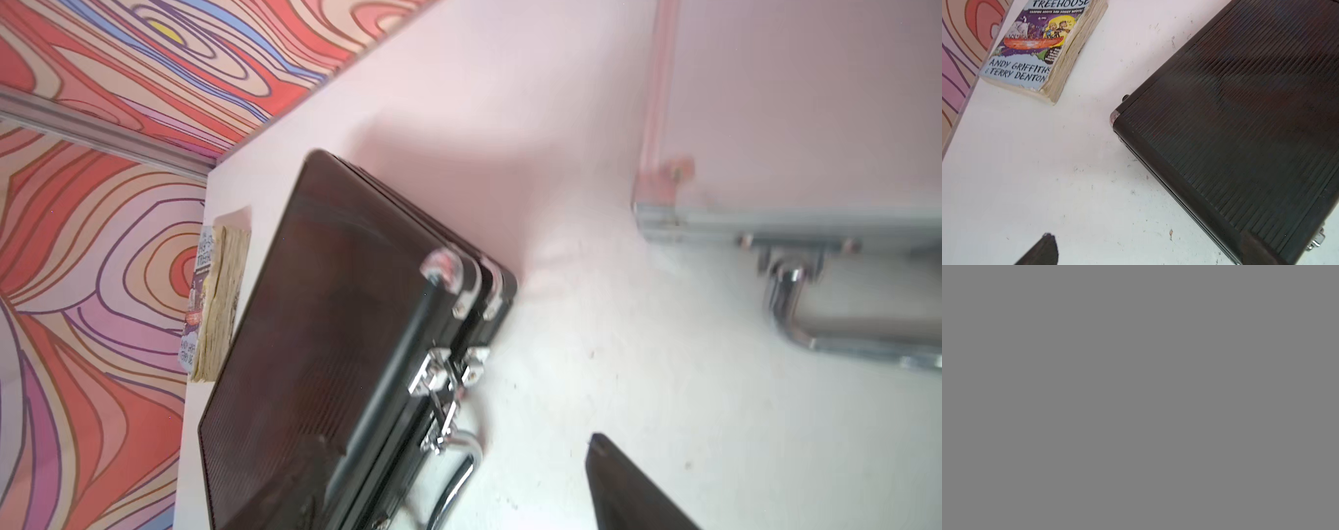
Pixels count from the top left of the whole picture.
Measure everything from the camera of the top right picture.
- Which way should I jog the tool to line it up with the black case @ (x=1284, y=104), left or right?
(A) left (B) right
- (B) right
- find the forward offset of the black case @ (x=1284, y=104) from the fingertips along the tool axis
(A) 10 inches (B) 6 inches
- (B) 6 inches
